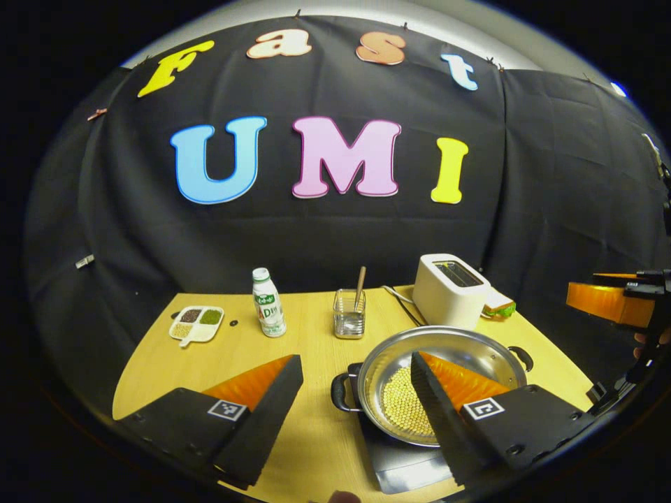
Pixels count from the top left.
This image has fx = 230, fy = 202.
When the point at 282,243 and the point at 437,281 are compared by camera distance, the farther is the point at 282,243.
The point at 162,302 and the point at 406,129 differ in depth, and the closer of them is the point at 406,129.
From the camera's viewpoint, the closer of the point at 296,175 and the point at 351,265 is the point at 296,175.
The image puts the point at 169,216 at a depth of 62.1 cm.
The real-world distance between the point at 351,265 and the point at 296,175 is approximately 41.3 cm.
